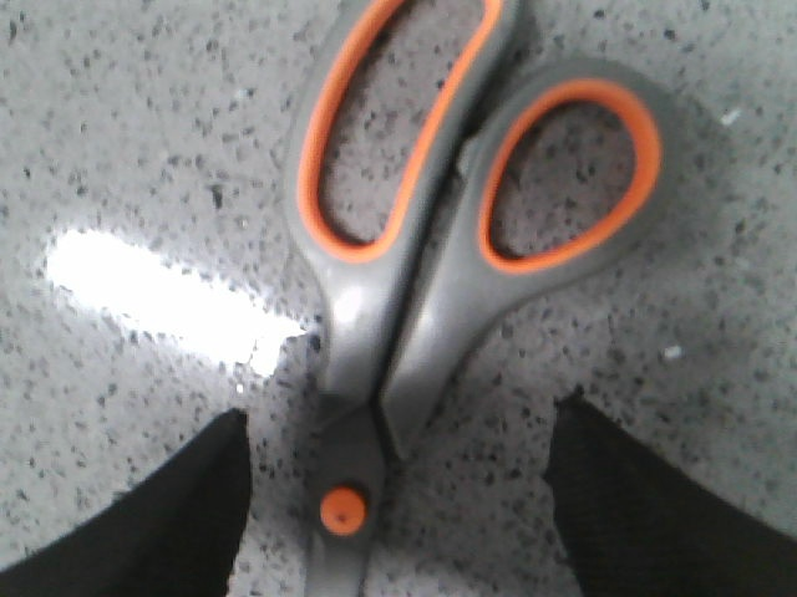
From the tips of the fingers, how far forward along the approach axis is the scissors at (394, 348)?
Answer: 2.0 centimeters.
